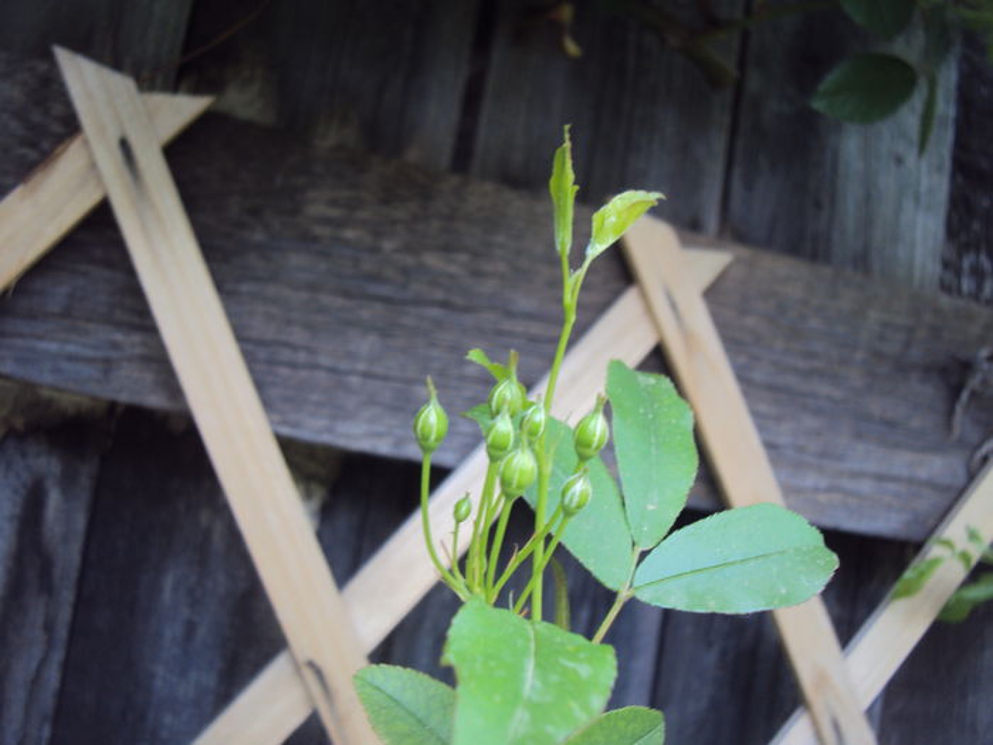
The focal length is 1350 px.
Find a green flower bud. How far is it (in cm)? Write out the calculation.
Location: (430, 423)
Edges: (429, 454), (430, 379)
Apparent span = √((430 - 429)² + (454 - 379)²) = 75 px
Physical span ≈ 2.0 cm
Distance from the camera = focal length · physical span / apparent span = 1350 · 2.0 / 75 = 36.0 cm
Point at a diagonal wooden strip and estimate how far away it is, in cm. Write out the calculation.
Location: (220, 390)
Edges: (78, 56), (362, 742)
Apparent span = √((362 - 78)² + (742 - 56)²) = 742 px
Physical span ≈ 30.7 cm
Distance from the camera = focal length · physical span / apparent span = 1350 · 30.7 / 742 = 55.9 cm
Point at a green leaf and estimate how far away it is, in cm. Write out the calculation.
Location: (736, 562)
Edges: (634, 578), (830, 551)
Apparent span = √((830 - 634)² + (578 - 551)²) = 198 px
Physical span ≈ 5.7 cm
Distance from the camera = focal length · physical span / apparent span = 1350 · 5.7 / 198 = 38.9 cm
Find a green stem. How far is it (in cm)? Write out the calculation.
Location: (427, 530)
Edges: (422, 459), (463, 599)
Apparent span = √((463 - 422)² + (599 - 459)²) = 146 px
Physical span ≈ 3.9 cm
Distance from the camera = focal length · physical span / apparent span = 1350 · 3.9 / 146 = 36.1 cm
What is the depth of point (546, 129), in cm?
69.0
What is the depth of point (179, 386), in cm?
57.1
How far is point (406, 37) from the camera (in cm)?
67.2
